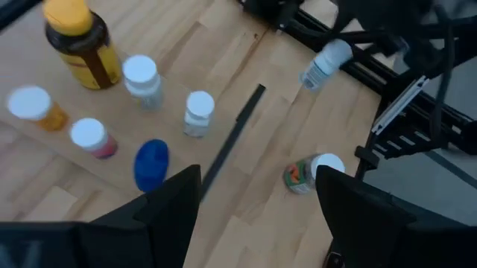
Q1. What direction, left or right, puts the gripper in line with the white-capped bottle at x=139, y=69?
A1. To reach the white-capped bottle at x=139, y=69, the hand has to go left.

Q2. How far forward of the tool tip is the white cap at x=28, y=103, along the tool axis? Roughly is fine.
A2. The forward distance from the fingertips along the gripper's pointing direction to the white cap at x=28, y=103 is 201 mm.

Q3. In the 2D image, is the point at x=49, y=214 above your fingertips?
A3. No.

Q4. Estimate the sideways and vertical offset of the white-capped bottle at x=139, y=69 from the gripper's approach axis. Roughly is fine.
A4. To center the white-capped bottle at x=139, y=69 on the tool axis, the gripper moves 146 mm left and 29 mm up.

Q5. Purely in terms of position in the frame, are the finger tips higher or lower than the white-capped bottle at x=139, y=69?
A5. In the frame, the finger tips appear lower than the white-capped bottle at x=139, y=69.

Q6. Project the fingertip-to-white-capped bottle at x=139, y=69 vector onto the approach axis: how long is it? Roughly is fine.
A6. Along where the gripper points, the separation between its tips and the white-capped bottle at x=139, y=69 is 238 mm.

